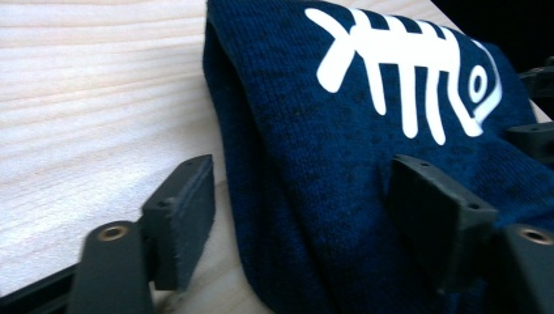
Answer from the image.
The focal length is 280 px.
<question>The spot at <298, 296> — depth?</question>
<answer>Roughly 0.085 meters.</answer>
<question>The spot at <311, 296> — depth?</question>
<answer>Roughly 0.083 meters.</answer>
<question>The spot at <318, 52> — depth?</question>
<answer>Roughly 0.095 meters.</answer>
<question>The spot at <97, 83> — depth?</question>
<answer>Roughly 0.114 meters.</answer>
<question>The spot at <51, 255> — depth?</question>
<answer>Roughly 0.082 meters.</answer>
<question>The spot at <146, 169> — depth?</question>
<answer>Roughly 0.105 meters.</answer>
